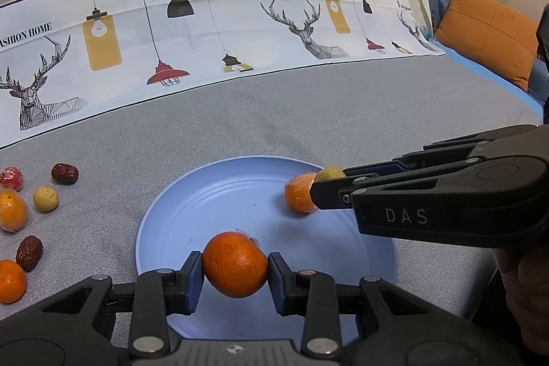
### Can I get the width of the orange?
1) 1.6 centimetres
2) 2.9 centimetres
2) 2.9 centimetres

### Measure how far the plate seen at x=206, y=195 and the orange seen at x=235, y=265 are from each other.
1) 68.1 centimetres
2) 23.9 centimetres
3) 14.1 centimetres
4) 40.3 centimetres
3) 14.1 centimetres

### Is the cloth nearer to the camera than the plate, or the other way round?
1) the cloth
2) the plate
2) the plate

